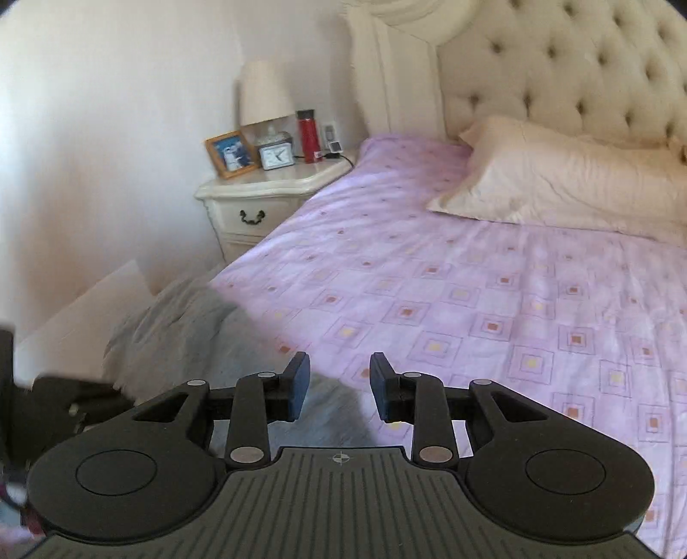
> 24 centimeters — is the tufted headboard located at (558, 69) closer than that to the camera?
no
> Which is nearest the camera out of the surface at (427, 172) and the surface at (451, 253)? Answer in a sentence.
Measured from the camera, the closer of the surface at (427, 172) and the surface at (451, 253) is the surface at (451, 253).
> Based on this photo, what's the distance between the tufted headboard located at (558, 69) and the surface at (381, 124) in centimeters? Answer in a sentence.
The actual distance between the tufted headboard located at (558, 69) and the surface at (381, 124) is close to 61.9 centimeters.
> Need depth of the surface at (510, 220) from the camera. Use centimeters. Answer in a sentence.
Along the camera's viewing axis, the surface at (510, 220) is 47.1 centimeters out.
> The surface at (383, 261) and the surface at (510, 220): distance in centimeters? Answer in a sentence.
As the crow flies, the surface at (383, 261) to the surface at (510, 220) is 24.3 centimeters.
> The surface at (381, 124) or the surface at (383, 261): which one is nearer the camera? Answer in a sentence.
In this photo, of the surface at (381, 124) and the surface at (383, 261), the one closer to the camera is the surface at (383, 261).
